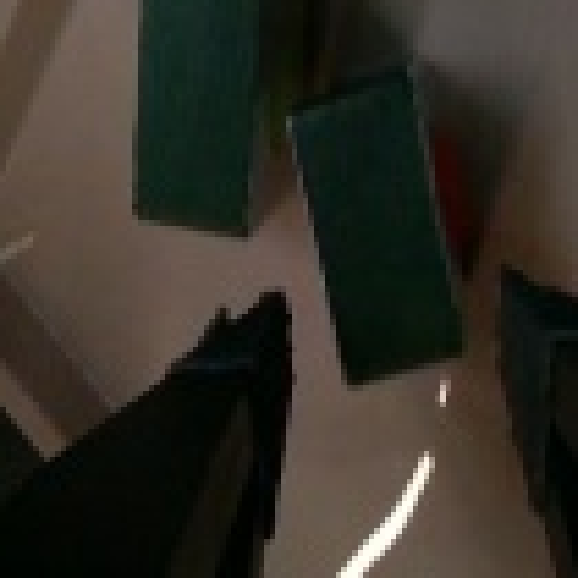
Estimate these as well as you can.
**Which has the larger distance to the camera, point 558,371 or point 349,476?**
Point 349,476 is more distant.

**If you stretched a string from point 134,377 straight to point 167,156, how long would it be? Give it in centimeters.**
The distance is about 6.3cm.

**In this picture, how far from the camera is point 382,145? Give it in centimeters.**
Approximately 12.5cm.

